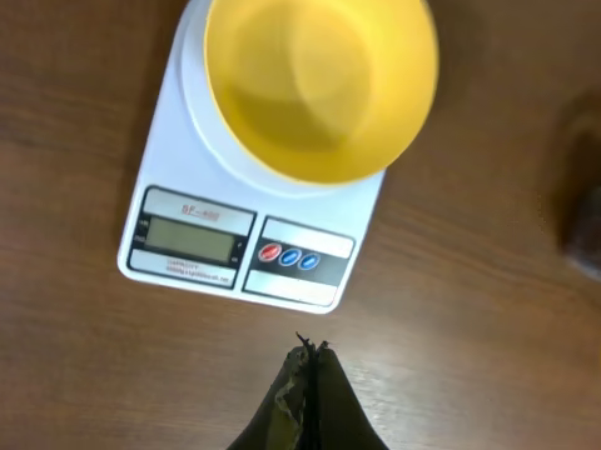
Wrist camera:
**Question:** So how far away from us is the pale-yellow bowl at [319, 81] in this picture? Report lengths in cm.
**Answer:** 23.9

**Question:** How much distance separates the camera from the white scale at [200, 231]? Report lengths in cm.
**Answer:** 25.8

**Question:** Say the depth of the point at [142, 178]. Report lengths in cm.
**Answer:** 24.1

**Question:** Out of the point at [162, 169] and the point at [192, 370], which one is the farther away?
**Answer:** point at [192, 370]

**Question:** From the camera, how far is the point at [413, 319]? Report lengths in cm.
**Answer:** 34.1

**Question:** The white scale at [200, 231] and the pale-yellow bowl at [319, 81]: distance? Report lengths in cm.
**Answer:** 11.7

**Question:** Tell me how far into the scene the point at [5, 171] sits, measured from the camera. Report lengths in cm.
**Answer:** 24.1

